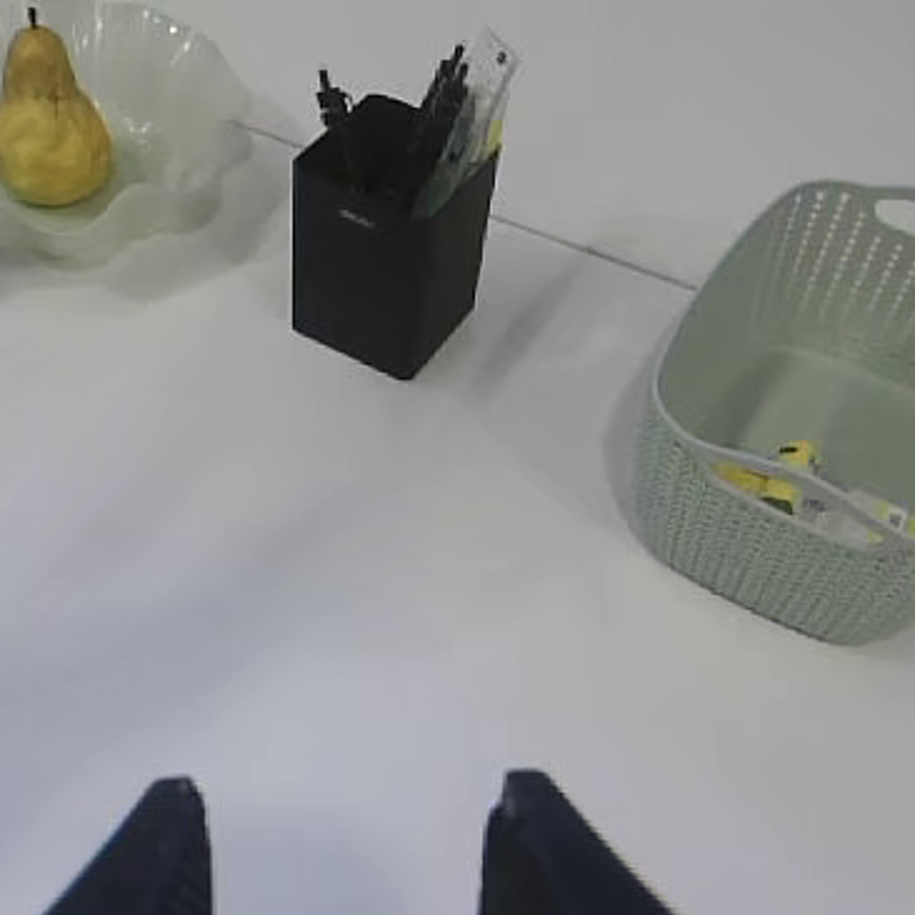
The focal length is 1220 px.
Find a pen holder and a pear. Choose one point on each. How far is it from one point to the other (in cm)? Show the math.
Pen holder: at (383, 276), depth: about 58.4 cm
Pear: at (51, 148), depth: about 66.4 cm
Gap in the image plane: about 19.7 cm
Depth gap = 66.4 - 58.4 = 8.0 cm
Straight-line distance = sqrt(gap in the image plane^2 + depth gap^2) = sqrt(19.7^2 + 8.0^2) = 21.3 cm
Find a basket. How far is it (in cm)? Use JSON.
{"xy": [873, 343], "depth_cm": 62.9}
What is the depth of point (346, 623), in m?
0.532
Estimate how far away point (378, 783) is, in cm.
48.5
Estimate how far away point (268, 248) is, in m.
0.692
